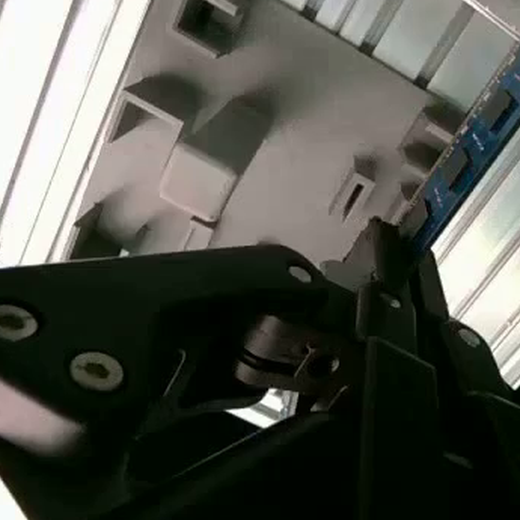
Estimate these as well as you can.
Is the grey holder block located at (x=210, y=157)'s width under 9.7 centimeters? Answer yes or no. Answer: Yes
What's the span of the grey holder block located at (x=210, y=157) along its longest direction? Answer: Approximately 7.9 centimeters
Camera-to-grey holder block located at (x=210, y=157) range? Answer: Approximately 35.6 centimeters
